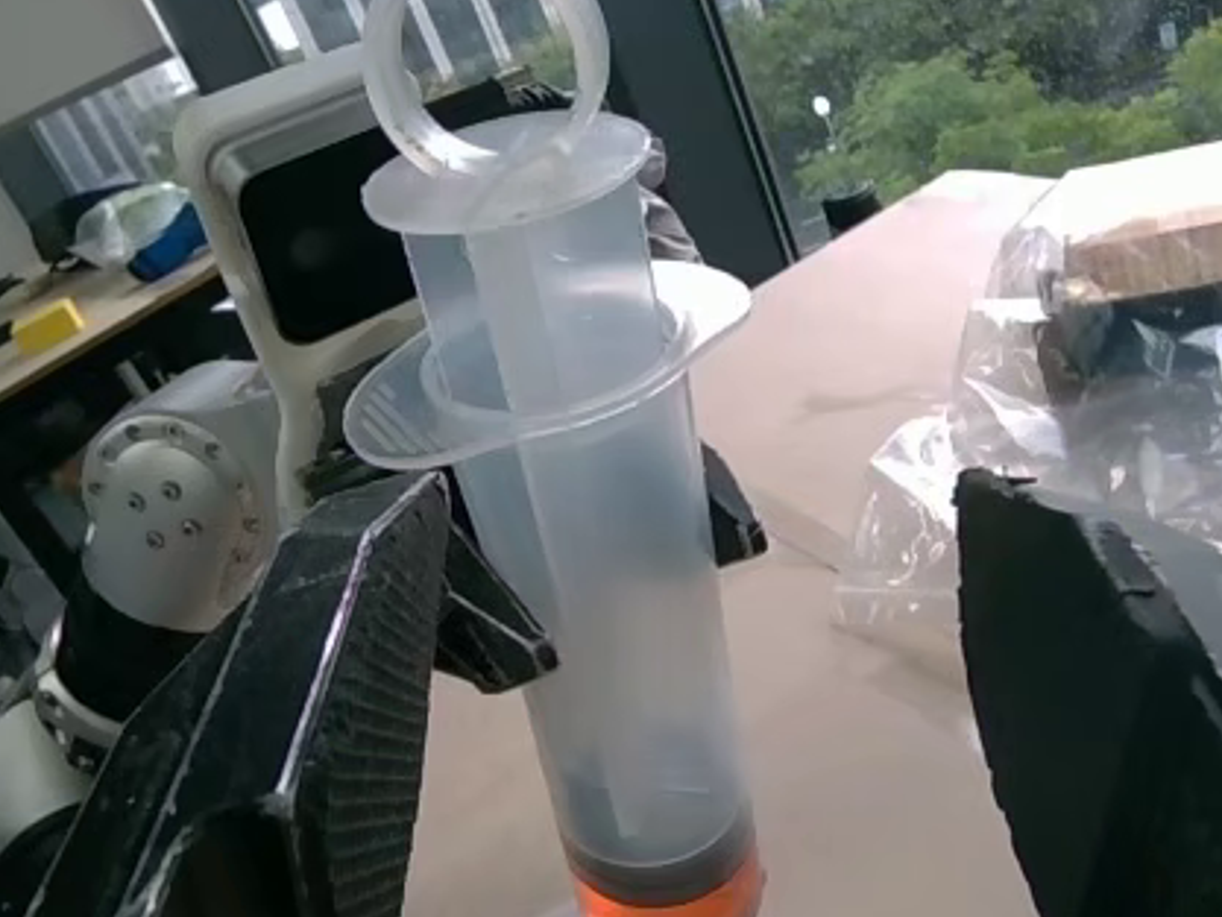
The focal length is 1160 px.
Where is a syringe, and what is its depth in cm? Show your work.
Pixel: (543, 385)
Endpoints: (365, 455), (699, 446)
Span in pixels = sqrt((699 - 365)^2 + (455 - 446)^2) = 334 px
True span ≈ 4.6 cm
Depth = focal length * true span / span in pixels = 1160 * 4.6 / 334 = 16.0 cm
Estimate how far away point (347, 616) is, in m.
0.072
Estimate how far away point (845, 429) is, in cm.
59.1
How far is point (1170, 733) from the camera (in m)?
0.068
